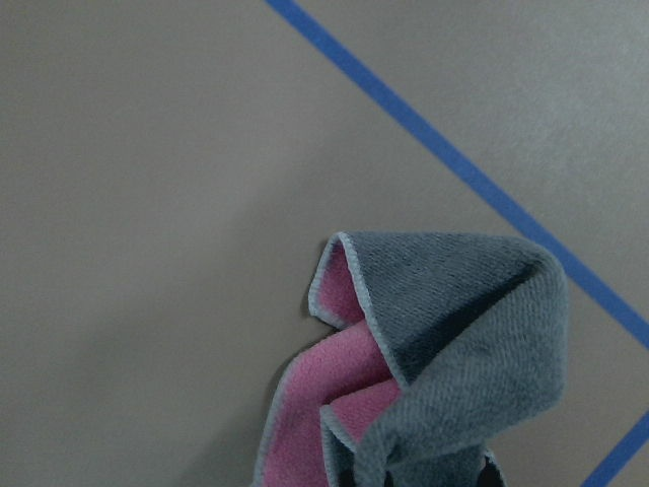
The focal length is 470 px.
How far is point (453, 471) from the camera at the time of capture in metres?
0.189

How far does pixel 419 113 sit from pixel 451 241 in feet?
0.226

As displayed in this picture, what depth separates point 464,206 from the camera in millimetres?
234

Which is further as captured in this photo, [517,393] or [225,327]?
[225,327]

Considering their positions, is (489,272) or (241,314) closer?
(489,272)

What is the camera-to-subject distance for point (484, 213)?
0.766 ft

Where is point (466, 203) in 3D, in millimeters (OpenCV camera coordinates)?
(70, -19, 234)

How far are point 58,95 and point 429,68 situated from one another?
18.5 centimetres

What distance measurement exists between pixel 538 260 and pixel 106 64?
22.5cm

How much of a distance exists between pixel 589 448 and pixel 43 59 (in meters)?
0.334

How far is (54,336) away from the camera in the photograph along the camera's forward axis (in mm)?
231

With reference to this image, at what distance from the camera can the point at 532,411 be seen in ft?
0.591

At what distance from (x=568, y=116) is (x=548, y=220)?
0.054 metres

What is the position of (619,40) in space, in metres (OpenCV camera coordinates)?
(0.148, -0.102, 0.236)

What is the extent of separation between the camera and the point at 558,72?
0.771 feet

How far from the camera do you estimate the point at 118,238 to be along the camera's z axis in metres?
0.232

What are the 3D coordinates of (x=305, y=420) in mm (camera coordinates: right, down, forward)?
(-9, 83, 218)

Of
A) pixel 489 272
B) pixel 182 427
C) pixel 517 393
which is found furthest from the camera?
pixel 182 427

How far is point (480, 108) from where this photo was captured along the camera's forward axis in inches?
9.23

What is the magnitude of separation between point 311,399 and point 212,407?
52 mm

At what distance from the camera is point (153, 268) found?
232mm

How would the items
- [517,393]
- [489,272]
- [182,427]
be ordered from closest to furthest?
1. [517,393]
2. [489,272]
3. [182,427]

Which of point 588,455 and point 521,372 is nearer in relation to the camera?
point 521,372
